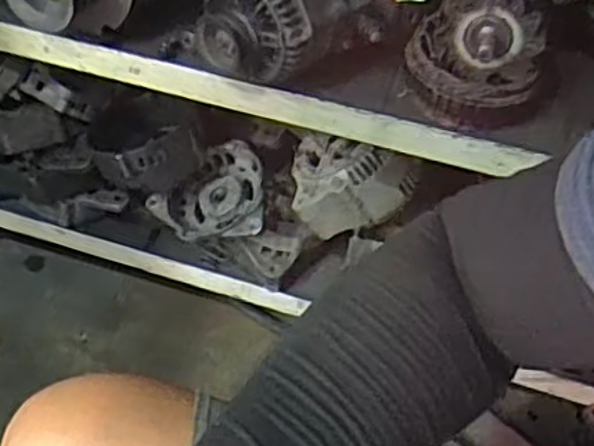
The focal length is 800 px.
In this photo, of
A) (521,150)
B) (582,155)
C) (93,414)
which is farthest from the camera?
(521,150)

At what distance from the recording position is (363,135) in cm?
81.1

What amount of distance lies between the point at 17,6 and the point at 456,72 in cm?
44.2

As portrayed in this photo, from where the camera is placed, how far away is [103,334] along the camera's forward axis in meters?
1.141

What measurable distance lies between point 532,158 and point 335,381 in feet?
1.544

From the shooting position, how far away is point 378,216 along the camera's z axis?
972 mm

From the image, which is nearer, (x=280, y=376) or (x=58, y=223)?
(x=280, y=376)

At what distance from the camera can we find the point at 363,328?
392mm

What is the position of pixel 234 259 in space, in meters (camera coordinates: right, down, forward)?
(-0.082, 0.048, 1.050)

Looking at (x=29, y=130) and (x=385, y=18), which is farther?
(x=29, y=130)

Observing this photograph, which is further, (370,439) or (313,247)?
(313,247)

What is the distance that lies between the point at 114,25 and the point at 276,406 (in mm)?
573

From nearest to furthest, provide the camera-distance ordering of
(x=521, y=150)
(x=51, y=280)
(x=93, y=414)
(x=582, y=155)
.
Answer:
(x=582, y=155), (x=93, y=414), (x=521, y=150), (x=51, y=280)

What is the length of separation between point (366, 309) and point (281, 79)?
0.449 m

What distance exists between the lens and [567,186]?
0.351 meters

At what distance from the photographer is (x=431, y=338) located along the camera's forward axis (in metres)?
0.396

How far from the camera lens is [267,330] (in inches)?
44.84

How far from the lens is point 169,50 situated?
86.4 cm

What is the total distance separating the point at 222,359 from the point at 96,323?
196 millimetres

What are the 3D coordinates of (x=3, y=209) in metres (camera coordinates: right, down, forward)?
(-0.410, -0.018, 1.099)

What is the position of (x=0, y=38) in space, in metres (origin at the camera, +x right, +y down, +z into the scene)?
(-0.329, -0.205, 0.863)

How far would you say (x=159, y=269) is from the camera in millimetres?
1080

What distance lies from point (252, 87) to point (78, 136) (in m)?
0.316
